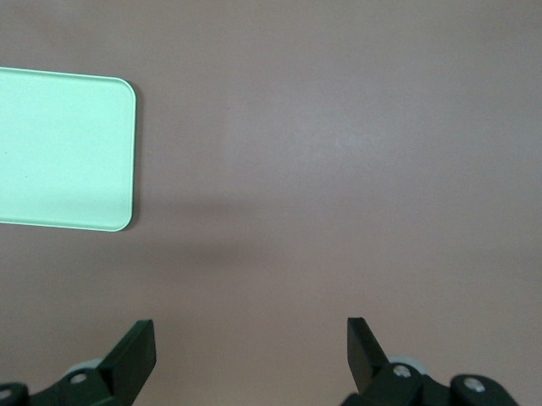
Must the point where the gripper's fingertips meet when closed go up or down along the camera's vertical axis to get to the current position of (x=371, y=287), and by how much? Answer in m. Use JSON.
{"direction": "down", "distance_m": 0.095}

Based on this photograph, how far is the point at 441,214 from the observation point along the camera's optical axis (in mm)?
594

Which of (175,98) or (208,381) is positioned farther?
(208,381)

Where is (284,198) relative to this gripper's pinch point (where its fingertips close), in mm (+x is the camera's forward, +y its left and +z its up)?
(424, -30, 70)

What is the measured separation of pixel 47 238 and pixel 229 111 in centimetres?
40.4

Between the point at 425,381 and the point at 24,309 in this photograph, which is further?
the point at 24,309

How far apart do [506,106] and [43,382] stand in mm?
997

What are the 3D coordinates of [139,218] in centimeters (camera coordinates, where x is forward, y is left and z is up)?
(58.9, 24.1, -2.6)

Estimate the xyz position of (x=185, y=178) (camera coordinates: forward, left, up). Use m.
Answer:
(0.582, 0.155, 0.045)

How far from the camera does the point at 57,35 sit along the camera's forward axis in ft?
1.801

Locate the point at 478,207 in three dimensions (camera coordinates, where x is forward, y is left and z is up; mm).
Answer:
(593, -375, -6)

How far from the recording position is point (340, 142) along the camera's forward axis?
57.6 centimetres

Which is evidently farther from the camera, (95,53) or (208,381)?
(208,381)

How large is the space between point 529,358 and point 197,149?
2.447 feet

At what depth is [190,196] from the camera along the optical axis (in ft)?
1.921

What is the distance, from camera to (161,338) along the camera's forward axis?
0.618 metres

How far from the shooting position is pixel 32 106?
55.7 cm

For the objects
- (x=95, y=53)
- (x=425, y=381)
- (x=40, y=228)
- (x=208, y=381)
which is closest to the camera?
(x=425, y=381)

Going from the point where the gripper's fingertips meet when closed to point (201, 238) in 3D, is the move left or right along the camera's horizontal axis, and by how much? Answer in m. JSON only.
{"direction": "left", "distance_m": 0.118}

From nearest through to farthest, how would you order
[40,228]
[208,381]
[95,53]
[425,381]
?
[425,381], [95,53], [40,228], [208,381]

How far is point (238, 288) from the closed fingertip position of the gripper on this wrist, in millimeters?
457

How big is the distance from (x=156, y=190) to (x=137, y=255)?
12.6cm

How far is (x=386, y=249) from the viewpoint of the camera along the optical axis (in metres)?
0.601

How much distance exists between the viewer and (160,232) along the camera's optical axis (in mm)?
593

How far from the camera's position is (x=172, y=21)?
1.800ft

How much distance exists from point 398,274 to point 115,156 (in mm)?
553

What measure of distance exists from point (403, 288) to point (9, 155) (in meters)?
0.746
